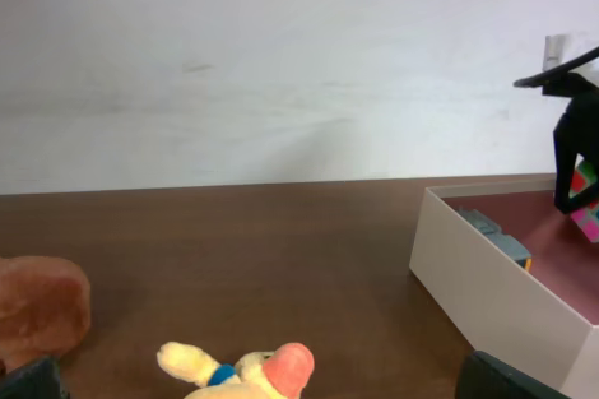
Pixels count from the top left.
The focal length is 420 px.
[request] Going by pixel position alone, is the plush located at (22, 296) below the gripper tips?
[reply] no
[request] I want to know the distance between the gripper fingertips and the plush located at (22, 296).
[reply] 0.259 metres
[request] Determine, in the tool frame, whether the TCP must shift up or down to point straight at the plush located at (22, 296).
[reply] down
